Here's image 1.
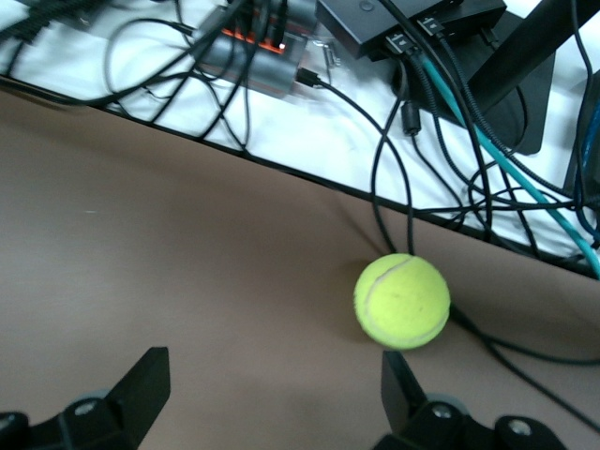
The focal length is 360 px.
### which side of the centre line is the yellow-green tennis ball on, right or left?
right

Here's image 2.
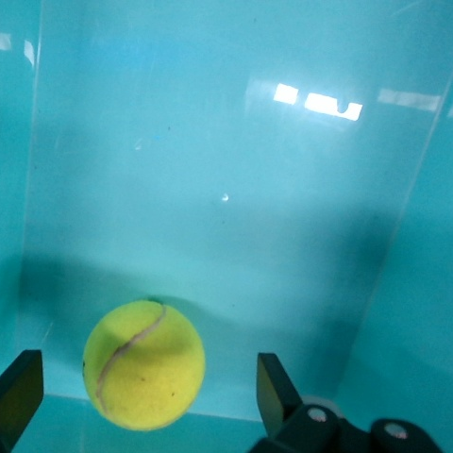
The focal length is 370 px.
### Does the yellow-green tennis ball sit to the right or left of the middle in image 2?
left

